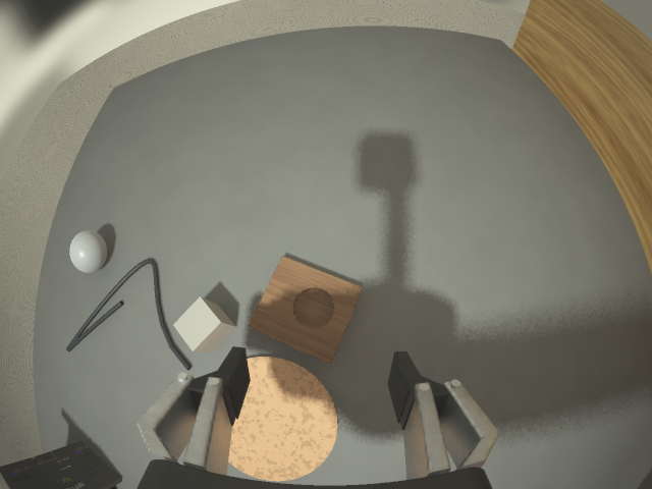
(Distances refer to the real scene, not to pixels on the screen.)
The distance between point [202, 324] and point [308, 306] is 7.6 cm.
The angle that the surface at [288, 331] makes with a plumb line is 90°.
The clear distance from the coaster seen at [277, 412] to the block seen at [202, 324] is 1.8 cm.
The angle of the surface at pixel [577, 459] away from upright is 90°.
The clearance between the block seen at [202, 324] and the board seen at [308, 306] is 1.2 cm.
